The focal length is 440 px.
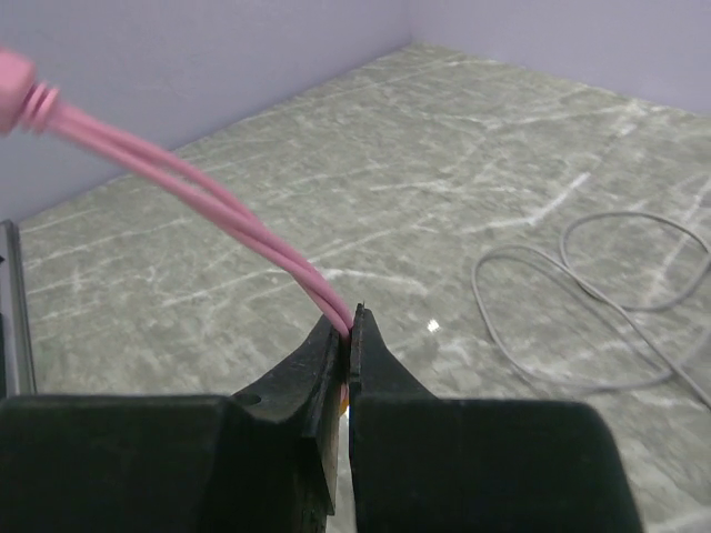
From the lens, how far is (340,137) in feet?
1.930

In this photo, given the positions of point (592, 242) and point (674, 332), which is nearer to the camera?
point (674, 332)

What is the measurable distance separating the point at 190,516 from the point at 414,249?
1.272 ft

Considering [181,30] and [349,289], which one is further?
[181,30]

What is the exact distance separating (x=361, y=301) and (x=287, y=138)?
0.333m

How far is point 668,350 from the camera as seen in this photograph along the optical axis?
0.297 m

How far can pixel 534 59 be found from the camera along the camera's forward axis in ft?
2.053

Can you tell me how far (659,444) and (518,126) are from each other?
391 mm

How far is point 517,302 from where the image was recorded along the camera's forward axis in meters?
0.347

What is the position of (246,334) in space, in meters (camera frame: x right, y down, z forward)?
(-0.100, 0.060, 0.372)

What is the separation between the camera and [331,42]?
72.3cm

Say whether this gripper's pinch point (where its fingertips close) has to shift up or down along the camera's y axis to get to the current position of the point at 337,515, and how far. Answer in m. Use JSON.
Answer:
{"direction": "down", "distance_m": 0.031}

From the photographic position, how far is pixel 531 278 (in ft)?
1.189

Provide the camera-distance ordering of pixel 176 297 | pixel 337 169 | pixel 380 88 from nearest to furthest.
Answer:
pixel 176 297 < pixel 337 169 < pixel 380 88

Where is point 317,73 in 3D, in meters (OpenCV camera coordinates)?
(-0.079, -0.322, 0.735)

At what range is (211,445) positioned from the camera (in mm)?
32

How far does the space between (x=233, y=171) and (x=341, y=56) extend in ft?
1.056

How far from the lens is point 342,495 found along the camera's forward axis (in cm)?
6.4

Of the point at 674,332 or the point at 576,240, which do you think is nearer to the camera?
the point at 674,332

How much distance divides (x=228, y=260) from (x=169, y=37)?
356 millimetres

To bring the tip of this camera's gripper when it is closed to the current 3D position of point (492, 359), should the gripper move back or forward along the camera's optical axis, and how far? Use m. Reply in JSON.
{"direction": "forward", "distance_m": 0.166}

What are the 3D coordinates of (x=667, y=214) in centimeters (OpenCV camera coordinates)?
(27.1, -4.4, 38.6)

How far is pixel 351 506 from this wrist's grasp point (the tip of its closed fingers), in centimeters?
9.4

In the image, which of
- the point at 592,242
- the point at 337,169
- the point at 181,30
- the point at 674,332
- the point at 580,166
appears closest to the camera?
the point at 674,332

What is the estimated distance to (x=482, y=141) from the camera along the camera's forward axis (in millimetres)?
521

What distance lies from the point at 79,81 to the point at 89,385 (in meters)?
0.407

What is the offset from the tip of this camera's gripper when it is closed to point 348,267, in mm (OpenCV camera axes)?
(-9, -16, 259)
